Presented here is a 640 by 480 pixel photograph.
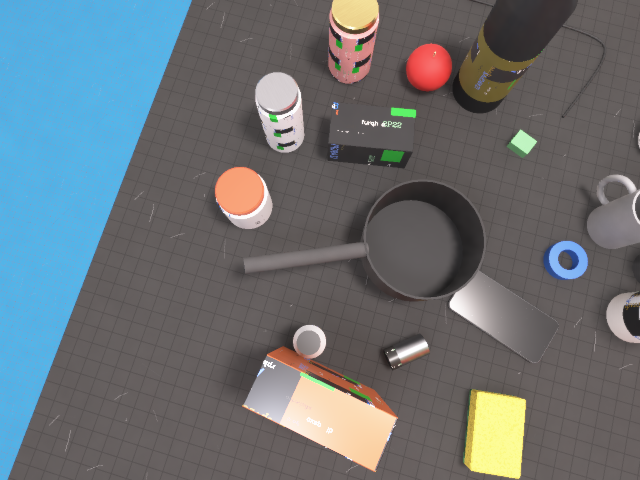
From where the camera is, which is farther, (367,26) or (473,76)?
(473,76)

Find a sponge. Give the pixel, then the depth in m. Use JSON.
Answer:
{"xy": [494, 433], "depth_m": 0.658}

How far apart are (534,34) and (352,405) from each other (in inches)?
19.26

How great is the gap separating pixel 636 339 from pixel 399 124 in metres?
0.466

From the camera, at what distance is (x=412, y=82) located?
76.3 cm

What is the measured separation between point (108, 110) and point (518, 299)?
134.7cm

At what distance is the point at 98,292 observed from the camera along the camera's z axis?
2.406 ft

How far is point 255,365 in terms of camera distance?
0.712m

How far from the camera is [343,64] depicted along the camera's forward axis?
2.417 feet

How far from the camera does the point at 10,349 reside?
4.465 ft

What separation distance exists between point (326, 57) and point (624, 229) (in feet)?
1.756

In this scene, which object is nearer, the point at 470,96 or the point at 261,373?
the point at 261,373

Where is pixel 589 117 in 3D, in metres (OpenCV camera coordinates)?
(0.450, -0.205, 0.784)

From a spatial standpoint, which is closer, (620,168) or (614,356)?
(614,356)

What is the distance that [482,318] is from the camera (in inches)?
28.20

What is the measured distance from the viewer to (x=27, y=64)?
1.526 metres

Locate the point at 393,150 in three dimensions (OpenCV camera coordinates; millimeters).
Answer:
(109, -133, 698)

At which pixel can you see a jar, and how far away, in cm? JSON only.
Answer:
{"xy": [352, 38], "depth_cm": 66.8}

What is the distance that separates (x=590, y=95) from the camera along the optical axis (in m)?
0.792
